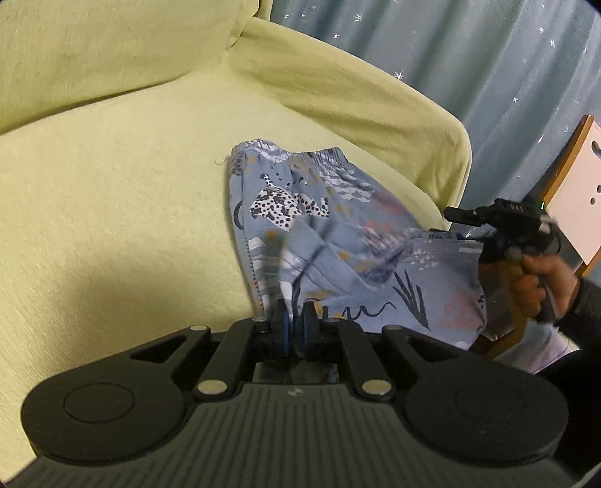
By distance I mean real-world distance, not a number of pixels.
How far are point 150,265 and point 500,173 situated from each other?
857 millimetres

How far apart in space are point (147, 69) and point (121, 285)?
37.2 centimetres

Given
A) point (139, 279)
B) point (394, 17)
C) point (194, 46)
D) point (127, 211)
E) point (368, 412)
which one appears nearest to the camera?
point (368, 412)

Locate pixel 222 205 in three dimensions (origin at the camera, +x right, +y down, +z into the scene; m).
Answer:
(-0.061, -0.031, 0.231)

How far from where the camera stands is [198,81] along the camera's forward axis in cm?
46.2

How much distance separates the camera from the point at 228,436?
45 mm

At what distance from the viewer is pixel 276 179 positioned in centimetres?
24.0

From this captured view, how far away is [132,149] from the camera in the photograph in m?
0.232

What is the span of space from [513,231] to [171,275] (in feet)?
1.072

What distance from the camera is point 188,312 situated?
0.494 ft

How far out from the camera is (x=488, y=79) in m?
0.481

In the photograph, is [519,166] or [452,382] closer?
[452,382]

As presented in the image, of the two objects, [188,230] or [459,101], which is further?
[459,101]

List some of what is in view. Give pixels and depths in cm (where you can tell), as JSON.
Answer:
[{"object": "blue-grey curtain", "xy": [470, 49], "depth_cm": 47.8}, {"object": "yellow-green sofa", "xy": [113, 195], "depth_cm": 18.2}, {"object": "wooden-edged panel", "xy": [575, 188]}]

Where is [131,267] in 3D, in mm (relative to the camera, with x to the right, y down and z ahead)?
(-101, 15, 152)

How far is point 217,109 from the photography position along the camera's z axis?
1.282ft

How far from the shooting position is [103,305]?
12.6cm

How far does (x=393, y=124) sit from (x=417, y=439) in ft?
1.976
